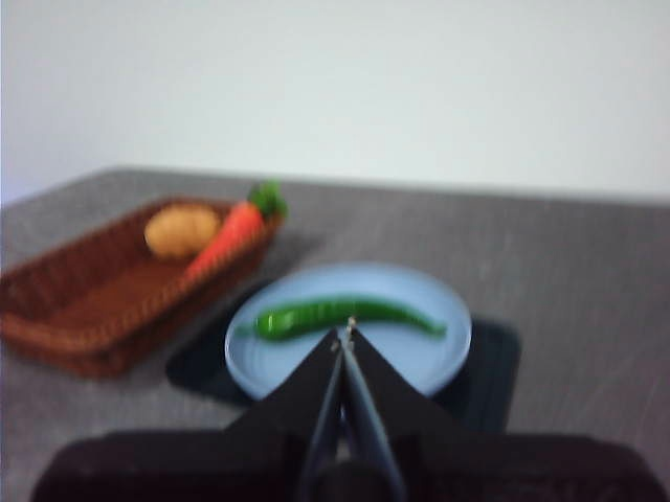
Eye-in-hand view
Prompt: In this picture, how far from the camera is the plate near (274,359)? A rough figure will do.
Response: 40cm

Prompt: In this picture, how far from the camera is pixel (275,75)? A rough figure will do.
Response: 80cm

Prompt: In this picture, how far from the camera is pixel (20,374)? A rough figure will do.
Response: 41cm

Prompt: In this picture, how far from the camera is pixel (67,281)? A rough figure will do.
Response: 49cm

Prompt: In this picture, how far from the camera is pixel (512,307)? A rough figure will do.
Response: 45cm

